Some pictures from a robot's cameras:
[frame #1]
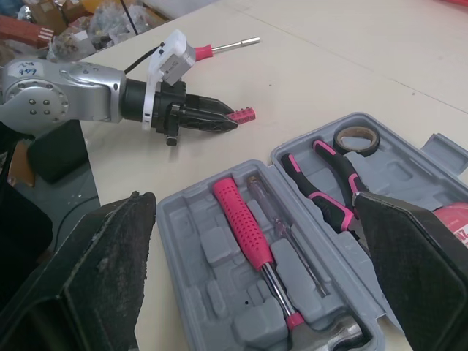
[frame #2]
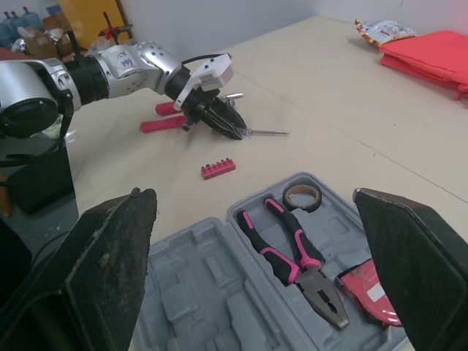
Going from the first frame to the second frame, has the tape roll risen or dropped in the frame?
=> Dropped
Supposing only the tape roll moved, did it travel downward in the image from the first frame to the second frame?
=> Yes
